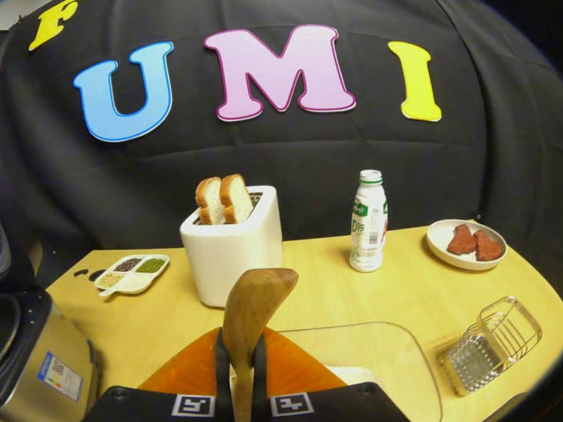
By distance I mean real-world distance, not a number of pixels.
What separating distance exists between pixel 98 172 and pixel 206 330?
0.577 metres

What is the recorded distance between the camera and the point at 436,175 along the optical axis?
0.679 m

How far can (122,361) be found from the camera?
0.233 meters

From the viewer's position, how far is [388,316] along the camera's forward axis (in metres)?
0.326

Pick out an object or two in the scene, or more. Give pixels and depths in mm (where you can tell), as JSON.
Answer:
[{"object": "yellow bench", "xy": [330, 291], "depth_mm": 408}, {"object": "rice cooker", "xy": [11, 360]}]

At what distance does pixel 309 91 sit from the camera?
0.572m

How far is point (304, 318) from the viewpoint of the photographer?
13.63 inches

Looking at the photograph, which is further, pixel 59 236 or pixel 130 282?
pixel 59 236

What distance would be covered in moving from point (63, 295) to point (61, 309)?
69 mm

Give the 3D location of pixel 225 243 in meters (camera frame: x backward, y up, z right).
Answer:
(-0.324, -0.050, -0.075)

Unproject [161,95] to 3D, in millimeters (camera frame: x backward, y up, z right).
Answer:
(-526, 352, -298)

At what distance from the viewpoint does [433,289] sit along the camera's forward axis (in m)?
0.363

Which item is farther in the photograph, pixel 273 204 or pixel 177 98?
pixel 177 98

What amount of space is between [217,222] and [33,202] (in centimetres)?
66.2

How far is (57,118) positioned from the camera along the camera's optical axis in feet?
1.513

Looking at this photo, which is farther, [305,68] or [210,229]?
[305,68]

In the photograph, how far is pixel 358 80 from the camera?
570mm

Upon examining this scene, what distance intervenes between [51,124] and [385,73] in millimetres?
1006
